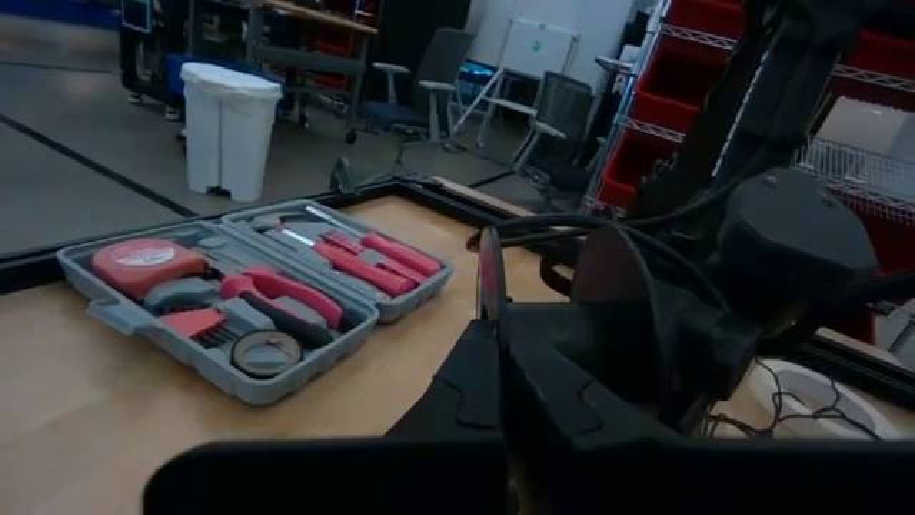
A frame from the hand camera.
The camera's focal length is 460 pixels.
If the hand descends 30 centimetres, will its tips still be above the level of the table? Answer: No
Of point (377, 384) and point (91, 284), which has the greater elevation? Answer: Point (91, 284)
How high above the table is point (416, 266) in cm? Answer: 2.1 centimetres
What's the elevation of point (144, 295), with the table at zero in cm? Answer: 1.6 centimetres
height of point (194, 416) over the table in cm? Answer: 0.0 centimetres
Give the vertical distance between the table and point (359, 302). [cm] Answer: 2.5 centimetres
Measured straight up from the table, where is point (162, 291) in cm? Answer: 1.9 centimetres
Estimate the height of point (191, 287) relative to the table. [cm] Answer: 1.8 centimetres
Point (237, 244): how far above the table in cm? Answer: 1.8 centimetres
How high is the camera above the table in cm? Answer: 22.0 centimetres
